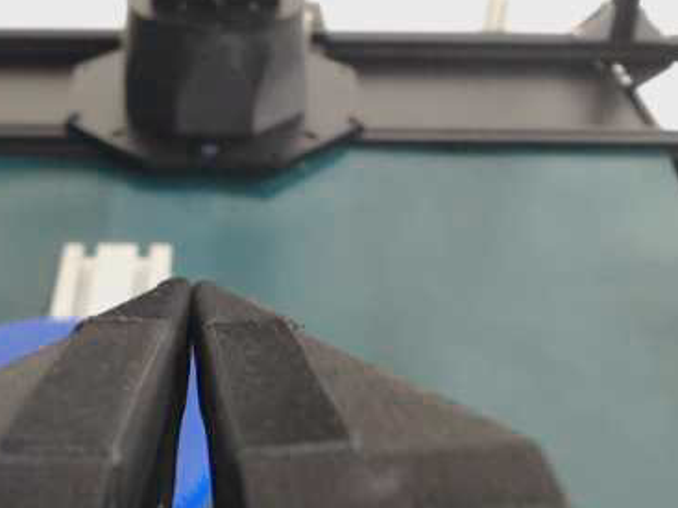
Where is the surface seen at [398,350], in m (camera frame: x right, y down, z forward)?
(0.033, 0.054, 0.670)

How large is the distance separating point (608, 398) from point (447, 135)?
1.016 ft

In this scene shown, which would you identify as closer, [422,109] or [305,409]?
[305,409]

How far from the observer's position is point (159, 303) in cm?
14.5

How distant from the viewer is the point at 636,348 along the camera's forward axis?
68.8cm

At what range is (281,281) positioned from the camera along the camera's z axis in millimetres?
726

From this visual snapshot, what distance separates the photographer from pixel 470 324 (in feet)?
2.289

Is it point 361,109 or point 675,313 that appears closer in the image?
point 675,313

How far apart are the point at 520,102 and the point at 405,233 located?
244mm

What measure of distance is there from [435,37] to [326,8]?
20.3 centimetres

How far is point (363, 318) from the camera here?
0.696 metres

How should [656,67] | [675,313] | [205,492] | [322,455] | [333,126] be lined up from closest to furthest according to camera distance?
[322,455]
[205,492]
[675,313]
[333,126]
[656,67]

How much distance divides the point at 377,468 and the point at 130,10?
76.9 centimetres

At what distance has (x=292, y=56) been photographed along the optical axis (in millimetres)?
850

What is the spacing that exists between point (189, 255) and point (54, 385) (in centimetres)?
63.4

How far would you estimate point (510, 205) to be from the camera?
0.825 meters

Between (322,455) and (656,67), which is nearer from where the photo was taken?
(322,455)

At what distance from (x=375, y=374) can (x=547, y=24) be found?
1195mm

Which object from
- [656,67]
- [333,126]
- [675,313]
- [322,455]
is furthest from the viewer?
[656,67]

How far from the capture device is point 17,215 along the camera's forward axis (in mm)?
778

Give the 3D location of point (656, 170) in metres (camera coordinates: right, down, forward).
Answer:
(0.231, -0.061, 0.885)

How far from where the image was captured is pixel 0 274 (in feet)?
2.341

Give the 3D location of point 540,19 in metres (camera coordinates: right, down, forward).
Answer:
(0.211, -0.247, 1.262)
